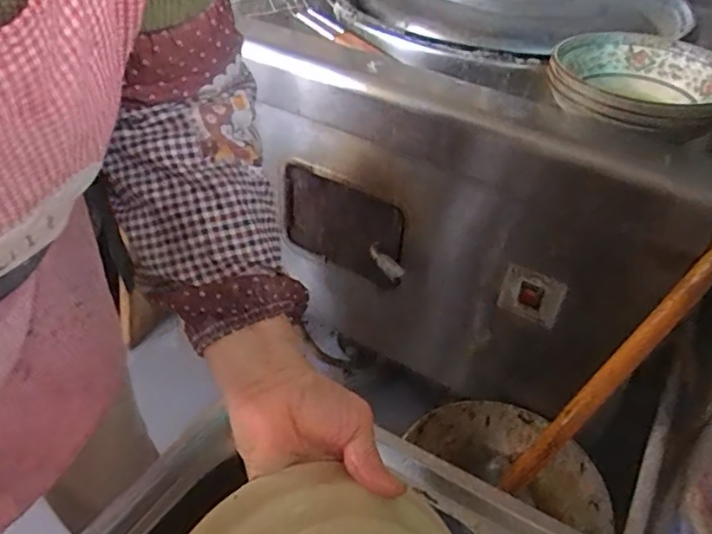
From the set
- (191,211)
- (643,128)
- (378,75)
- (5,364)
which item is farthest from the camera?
(378,75)

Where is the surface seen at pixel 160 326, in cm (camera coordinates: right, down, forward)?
(-52.8, 16.0, 160.3)

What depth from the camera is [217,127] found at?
0.386m

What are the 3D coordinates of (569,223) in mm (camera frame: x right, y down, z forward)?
(275, -56, 756)

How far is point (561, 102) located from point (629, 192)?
162 mm

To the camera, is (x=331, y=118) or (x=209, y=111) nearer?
(x=209, y=111)

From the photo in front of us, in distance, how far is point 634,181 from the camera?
2.219 feet

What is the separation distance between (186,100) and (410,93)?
45.9 centimetres

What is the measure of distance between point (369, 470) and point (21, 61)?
0.999 feet

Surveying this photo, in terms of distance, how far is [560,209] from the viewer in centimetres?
75.5

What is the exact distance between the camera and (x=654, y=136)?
700 millimetres

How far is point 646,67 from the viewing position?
869 mm

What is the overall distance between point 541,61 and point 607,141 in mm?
179

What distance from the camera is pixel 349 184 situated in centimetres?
90.1

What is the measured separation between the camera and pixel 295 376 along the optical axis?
39.1cm

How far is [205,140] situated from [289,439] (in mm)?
201

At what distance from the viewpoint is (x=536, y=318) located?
0.837 metres

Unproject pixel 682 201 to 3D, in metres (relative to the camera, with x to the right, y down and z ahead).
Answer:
(0.365, -0.073, 0.656)

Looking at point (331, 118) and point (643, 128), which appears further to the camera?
point (331, 118)

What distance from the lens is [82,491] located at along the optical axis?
2.666ft

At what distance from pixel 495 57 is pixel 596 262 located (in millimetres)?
344

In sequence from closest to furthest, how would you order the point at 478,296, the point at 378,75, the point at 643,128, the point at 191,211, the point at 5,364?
the point at 191,211
the point at 5,364
the point at 643,128
the point at 378,75
the point at 478,296

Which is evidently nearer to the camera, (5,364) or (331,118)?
(5,364)
